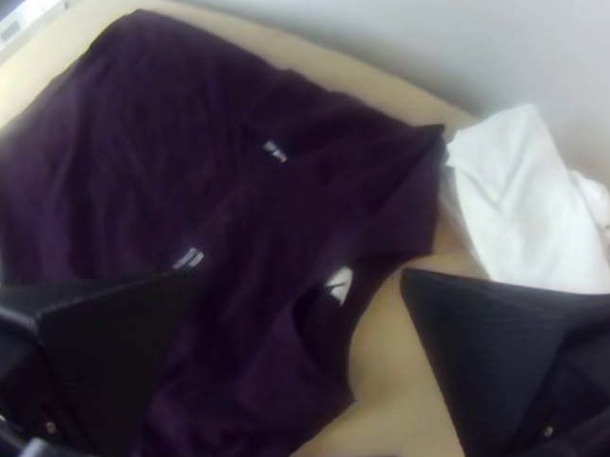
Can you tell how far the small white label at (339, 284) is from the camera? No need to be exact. 30 cm
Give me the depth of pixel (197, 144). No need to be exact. 35 cm
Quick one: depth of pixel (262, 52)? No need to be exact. 44 cm
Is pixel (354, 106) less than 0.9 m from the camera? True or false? true
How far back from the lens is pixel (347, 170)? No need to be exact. 34 cm
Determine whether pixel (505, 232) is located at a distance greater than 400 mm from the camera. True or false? false
